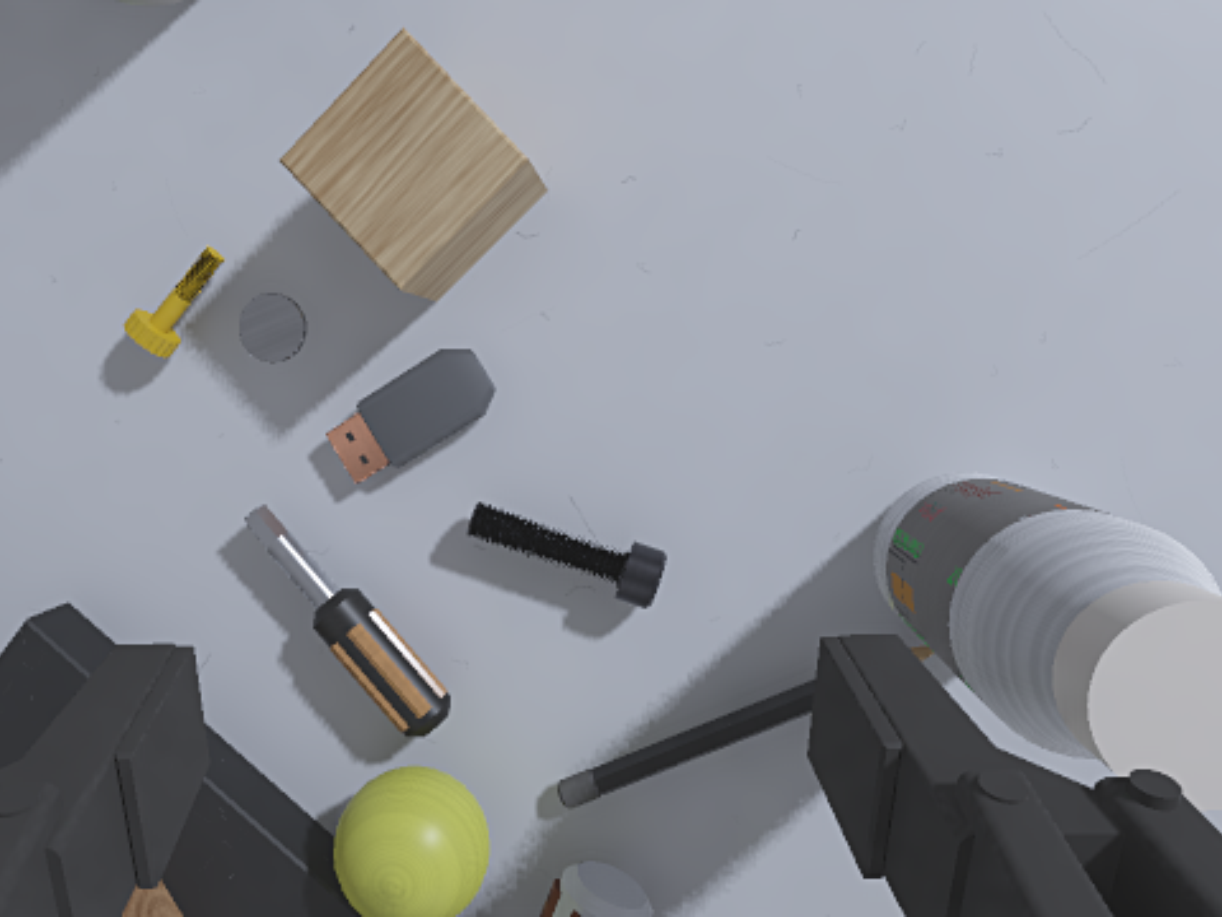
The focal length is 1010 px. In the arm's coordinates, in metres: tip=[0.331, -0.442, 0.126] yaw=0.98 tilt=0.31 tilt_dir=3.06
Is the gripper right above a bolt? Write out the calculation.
Bolt: at (576, 554)
Going straight down, the gripper lands at: (577, 546)
Gap right in the image ≈ 0.000 m
Gap up in the image ≈ -0.001 m
Image right, in the arm's axes = (cos(yaw), sin(yaw)) = (cos(0.98), sin(0.98)) = (0.557, 0.830)
Image up, in the arm's axes = (-sin(yaw), cos(yaw)) = (-0.830, 0.557)
Move = gap right × image right + gap up × image up = 0.000 × (0.557, 0.830) + (-0.001) × (-0.830, 0.557) = (0.001, -0.001) m
New position = tip + move = (0.331, -0.442) + (0.001, -0.001) = (0.332, -0.443) m
Distance to move = √(0.001² + (-0.001)²) = 0.001 m
Lined up (within 0.02 m)? 0.001 < 0.02, so yes
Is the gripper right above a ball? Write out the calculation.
Ball: at (411, 844)
Going straight down, the gripper lands at: (577, 546)
Gap right in the image ≈ -0.038 m
Gap up in the image ≈ -0.068 m
Image right, in the arm's axes = (cos(yaw), sin(yaw)) = (cos(0.98), sin(0.98)) = (0.557, 0.830)
Image up, in the arm's axes = (-sin(yaw), cos(yaw)) = (-0.830, 0.557)
Move = gap right × image right + gap up × image up = -0.038 × (0.557, 0.830) + (-0.068) × (-0.830, 0.557) = (0.035, -0.069) m
New position = tip + move = (0.331, -0.442) + (0.035, -0.069) = (0.366, -0.511) m
Distance to move = √(0.035² + (-0.069)²) = 0.077 m
Lined up (within 0.02 m)? 0.077 ≥ 0.02, so no
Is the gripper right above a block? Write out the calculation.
Block: at (413, 171)
Going straight down, the gripper lands at: (577, 546)
Gap right in the image ≈ -0.034 m
Gap up in the image ≈ 0.088 m
Image right, in the arm's axes = (cos(yaw), sin(yaw)) = (cos(0.98), sin(0.98)) = (0.557, 0.830)
Image up, in the arm's axes = (-sin(yaw), cos(yaw)) = (-0.830, 0.557)
Move = gap right × image right + gap up × image up = -0.034 × (0.557, 0.830) + 0.088 × (-0.830, 0.557) = (-0.092, 0.021) m
New position = tip + move = (0.331, -0.442) + (-0.092, 0.021) = (0.239, -0.421) m
Distance to move = √((-0.092)² + 0.021²) = 0.094 m
Lined up (within 0.02 m)? 0.094 ≥ 0.02, so no
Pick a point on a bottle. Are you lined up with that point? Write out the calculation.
Bottle: at (1098, 638)
Going straight down, the gripper lands at: (577, 546)
Gap right in the image ≈ 0.083 m
Gap up in the image ≈ 0.006 m, after correcting for the viewing angle (in raw pixels, the point is below the landing spot)
Image right, in the arm's axes = (cos(yaw), sin(yaw)) = (cos(0.98), sin(0.98)) = (0.557, 0.830)
Image up, in the arm's axes = (-sin(yaw), cos(yaw)) = (-0.830, 0.557)
Move = gap right × image right + gap up × image up = 0.083 × (0.557, 0.830) + 0.006 × (-0.830, 0.557) = (0.041, 0.072) m
New position = tip + move = (0.331, -0.442) + (0.041, 0.072) = (0.372, -0.370) m
Distance to move = √(0.041² + 0.072²) = 0.083 m
Lined up (within 0.02 m)? 0.083 ≥ 0.02, so no
